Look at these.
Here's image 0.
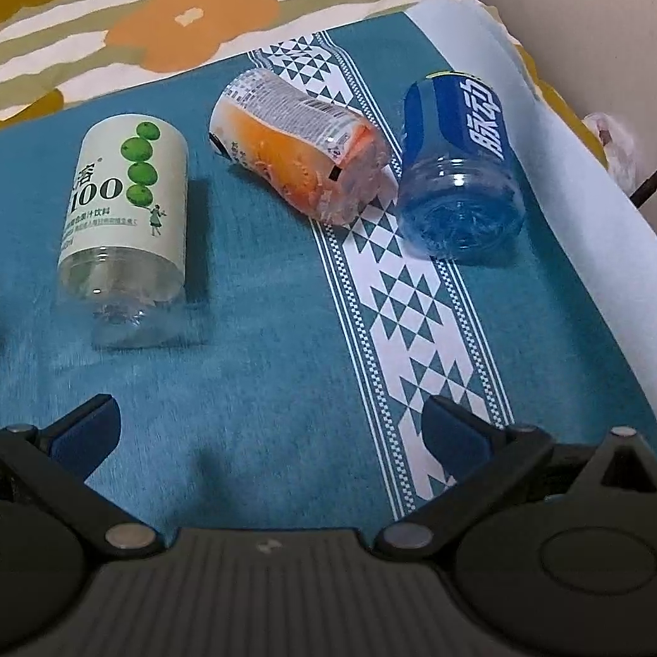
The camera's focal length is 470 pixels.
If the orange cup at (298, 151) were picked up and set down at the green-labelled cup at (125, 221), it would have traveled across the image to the left.
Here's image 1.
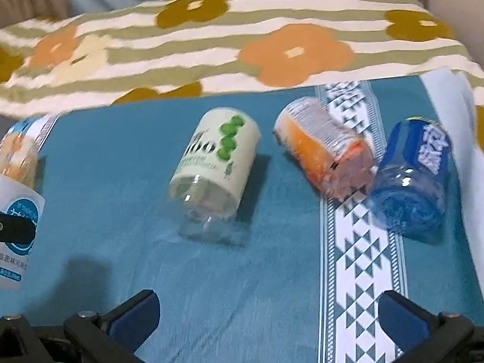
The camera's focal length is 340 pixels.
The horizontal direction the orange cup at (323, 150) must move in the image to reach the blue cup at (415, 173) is right.
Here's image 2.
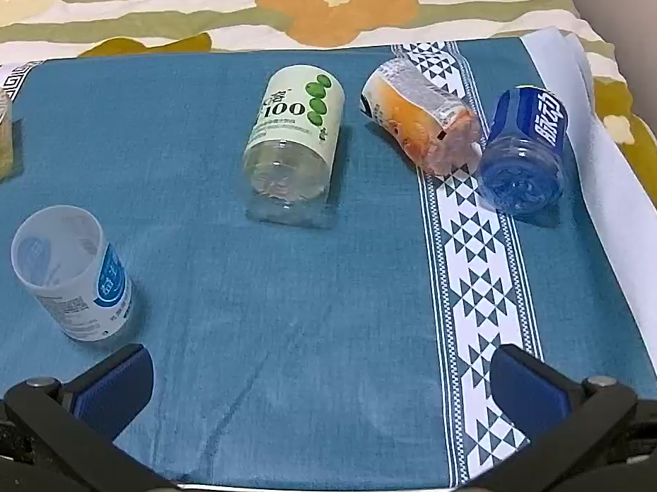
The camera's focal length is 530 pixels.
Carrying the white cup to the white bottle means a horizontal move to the right in the frame.
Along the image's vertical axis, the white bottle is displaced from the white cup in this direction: up.
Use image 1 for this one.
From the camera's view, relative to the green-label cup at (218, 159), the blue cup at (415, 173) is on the right.
